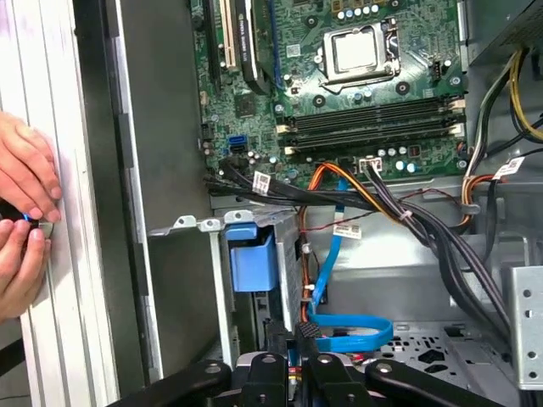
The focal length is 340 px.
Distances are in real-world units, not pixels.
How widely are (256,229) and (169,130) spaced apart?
124mm

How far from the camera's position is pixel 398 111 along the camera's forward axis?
29.8cm

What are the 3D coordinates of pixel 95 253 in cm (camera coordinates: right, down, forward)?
(-21.4, 5.6, 41.0)

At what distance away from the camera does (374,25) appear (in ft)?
0.981

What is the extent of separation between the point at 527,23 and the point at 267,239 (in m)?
0.227

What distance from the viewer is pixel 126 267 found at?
195mm

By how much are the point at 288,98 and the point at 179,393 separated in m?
0.284

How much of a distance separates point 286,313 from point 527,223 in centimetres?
16.0

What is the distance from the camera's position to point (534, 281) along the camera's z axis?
0.159 meters

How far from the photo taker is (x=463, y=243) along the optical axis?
23.6 cm

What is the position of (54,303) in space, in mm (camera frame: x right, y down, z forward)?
(-279, 123, 431)

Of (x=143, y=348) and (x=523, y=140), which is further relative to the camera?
(x=523, y=140)

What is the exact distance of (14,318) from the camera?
0.465 metres

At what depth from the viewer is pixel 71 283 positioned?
42.0 cm

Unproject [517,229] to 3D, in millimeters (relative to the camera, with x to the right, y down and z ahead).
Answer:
(164, 14, 221)

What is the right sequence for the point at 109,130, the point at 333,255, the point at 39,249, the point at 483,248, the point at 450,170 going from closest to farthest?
the point at 109,130 < the point at 483,248 < the point at 333,255 < the point at 450,170 < the point at 39,249

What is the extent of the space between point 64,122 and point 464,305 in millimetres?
458

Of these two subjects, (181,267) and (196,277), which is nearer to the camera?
(181,267)

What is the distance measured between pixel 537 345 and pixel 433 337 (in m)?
0.164

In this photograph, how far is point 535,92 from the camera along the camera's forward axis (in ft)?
0.942

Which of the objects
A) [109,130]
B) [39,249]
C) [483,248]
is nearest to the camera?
[109,130]

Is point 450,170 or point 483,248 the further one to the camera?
point 450,170

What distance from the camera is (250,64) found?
0.261 meters
